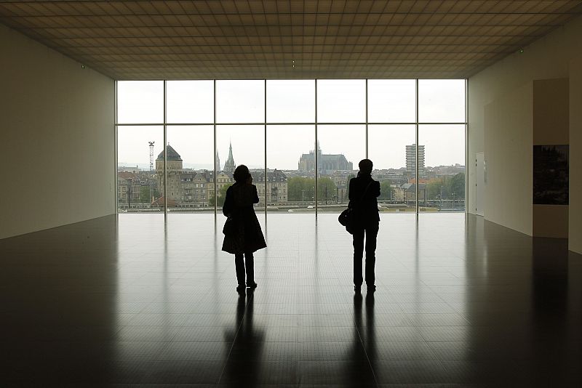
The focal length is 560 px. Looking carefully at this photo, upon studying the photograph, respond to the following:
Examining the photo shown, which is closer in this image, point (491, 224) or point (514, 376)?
point (514, 376)

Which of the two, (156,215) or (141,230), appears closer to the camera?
(141,230)

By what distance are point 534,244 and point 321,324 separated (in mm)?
8258

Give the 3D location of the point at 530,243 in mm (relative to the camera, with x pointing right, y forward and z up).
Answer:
(5329, 12344, -1092)

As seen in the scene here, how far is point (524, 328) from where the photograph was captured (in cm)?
533

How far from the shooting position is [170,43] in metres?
16.1

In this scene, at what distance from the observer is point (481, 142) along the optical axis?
2041 cm

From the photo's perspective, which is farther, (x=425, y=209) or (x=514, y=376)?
(x=425, y=209)

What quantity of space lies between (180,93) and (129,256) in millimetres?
13070

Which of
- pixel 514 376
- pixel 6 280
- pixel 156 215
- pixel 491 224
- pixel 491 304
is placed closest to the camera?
pixel 514 376

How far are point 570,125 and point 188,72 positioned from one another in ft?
44.5

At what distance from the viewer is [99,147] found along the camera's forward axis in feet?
66.3

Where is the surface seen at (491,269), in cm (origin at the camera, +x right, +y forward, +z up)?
(316, 875, -119)

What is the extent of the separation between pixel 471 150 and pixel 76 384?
65.4 ft

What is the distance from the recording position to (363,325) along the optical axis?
5.49 metres

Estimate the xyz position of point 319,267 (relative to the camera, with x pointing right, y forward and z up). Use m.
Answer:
(0.45, 8.91, -1.17)

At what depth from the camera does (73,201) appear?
1773 centimetres

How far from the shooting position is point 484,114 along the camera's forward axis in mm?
18969

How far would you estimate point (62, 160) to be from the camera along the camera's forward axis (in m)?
16.9

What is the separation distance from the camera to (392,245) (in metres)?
11.8

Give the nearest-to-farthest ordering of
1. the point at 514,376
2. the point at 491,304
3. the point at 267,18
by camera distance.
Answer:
1. the point at 514,376
2. the point at 491,304
3. the point at 267,18

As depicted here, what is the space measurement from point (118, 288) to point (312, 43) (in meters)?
10.9

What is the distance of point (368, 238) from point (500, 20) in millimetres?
9063
